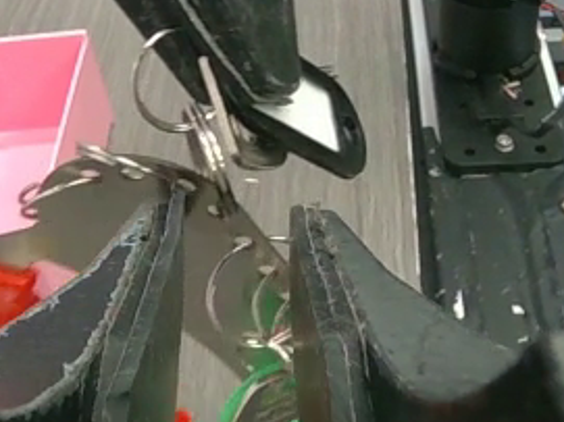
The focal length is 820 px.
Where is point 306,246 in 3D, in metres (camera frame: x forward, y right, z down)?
(0.124, 0.004, 0.005)

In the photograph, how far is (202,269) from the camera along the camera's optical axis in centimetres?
15.7

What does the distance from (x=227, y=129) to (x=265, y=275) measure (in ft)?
0.108

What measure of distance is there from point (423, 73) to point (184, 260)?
0.419m

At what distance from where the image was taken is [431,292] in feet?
1.431

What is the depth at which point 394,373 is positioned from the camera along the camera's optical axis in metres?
0.072

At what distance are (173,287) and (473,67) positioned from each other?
420 mm

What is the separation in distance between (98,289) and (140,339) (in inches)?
0.59

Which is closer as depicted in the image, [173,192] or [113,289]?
[113,289]

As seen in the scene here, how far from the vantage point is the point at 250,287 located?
6.28 inches

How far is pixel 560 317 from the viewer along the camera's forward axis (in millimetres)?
412

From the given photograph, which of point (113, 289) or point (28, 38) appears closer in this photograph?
point (113, 289)

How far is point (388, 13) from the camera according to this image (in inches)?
23.36

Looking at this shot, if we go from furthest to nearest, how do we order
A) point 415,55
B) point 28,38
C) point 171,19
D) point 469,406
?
1. point 415,55
2. point 28,38
3. point 171,19
4. point 469,406

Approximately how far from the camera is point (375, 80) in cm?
54.5

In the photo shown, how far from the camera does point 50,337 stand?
88mm

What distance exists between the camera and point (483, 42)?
0.493 meters

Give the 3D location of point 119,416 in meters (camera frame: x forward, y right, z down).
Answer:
(0.078, -0.015, 0.019)

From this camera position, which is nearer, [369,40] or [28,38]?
[28,38]

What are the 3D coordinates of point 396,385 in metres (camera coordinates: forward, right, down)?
(0.067, 0.009, 0.014)

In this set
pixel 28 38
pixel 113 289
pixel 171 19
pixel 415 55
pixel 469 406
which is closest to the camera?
pixel 469 406

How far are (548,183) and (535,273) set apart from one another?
0.207 ft

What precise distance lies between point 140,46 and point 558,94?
11.64 inches
